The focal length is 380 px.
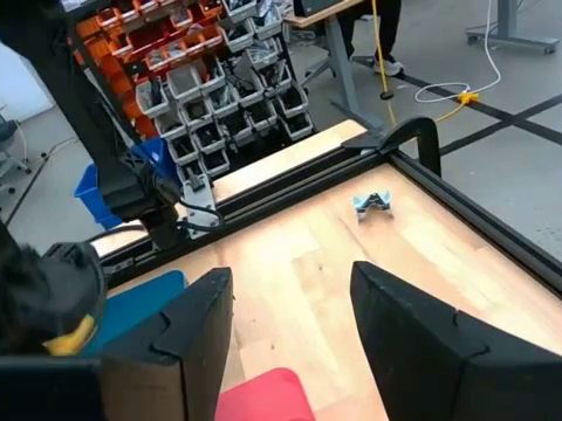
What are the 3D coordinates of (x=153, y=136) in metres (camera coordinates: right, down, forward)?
(-0.767, -0.446, 2.221)

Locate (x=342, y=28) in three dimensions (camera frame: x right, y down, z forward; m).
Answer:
(0.378, -1.141, 2.401)

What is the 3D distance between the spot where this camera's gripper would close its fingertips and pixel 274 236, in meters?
0.444

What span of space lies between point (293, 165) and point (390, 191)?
0.192m

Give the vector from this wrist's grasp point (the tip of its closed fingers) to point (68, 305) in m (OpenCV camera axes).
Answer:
(-0.173, 0.057, 0.180)

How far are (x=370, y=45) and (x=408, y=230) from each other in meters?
3.155

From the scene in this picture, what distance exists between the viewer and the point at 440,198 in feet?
1.618

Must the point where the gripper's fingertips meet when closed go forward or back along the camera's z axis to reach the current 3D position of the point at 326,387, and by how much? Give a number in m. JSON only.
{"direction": "forward", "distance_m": 0.248}

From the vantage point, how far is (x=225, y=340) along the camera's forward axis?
9.0cm

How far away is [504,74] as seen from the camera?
8.020 ft

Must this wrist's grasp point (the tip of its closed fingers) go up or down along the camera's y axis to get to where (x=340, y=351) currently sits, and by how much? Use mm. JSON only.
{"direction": "down", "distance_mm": 122}

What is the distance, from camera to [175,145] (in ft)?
6.991

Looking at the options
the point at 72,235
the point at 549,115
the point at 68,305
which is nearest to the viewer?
the point at 68,305

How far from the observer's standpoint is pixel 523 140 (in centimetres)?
188.6

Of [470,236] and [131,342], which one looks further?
[470,236]

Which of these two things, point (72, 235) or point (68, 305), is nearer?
point (68, 305)

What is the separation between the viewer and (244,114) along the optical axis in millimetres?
2152

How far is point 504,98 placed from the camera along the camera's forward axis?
2.233 metres

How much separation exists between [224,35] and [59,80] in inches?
65.56

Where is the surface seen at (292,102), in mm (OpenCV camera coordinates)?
(58, -631, 2217)

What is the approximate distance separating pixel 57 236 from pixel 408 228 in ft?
8.912

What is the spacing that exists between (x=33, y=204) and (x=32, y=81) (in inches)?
66.66

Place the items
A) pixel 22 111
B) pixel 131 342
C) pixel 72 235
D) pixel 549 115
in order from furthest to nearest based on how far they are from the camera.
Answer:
1. pixel 22 111
2. pixel 72 235
3. pixel 549 115
4. pixel 131 342

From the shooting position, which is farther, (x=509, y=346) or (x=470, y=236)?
(x=470, y=236)

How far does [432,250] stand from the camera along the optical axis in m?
0.444

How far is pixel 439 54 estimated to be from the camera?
9.806ft

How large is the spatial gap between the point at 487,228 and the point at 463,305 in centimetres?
9.8
